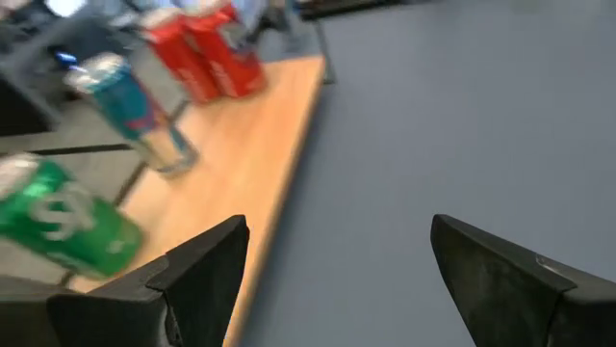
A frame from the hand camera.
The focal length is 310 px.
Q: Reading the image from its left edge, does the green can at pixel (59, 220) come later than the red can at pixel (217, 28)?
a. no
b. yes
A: a
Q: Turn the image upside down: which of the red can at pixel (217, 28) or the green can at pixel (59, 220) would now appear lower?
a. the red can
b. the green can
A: a
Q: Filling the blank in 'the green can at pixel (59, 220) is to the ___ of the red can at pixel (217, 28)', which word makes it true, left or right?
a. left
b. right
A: a
